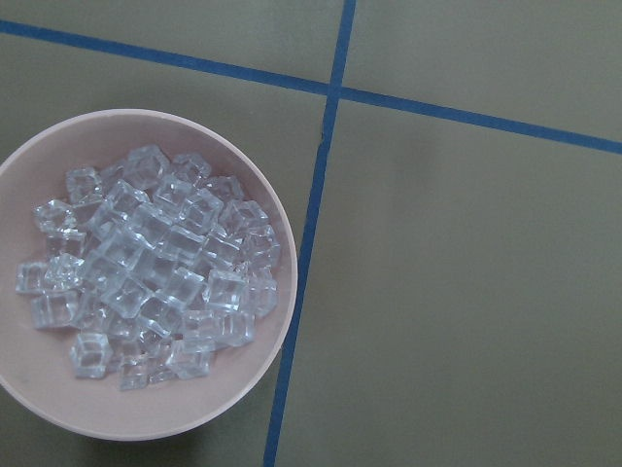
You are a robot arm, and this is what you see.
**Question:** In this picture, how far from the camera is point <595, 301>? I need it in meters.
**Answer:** 0.395 meters from the camera.

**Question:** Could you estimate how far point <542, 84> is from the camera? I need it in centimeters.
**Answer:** The camera is 38.9 centimeters from point <542, 84>.

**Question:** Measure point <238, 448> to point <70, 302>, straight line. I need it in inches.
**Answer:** Roughly 7.1 inches.

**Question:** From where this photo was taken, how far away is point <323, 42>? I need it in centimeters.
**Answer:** 37.6 centimeters.

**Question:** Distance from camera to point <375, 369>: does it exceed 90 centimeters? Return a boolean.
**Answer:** false

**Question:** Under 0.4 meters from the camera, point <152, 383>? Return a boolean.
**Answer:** true

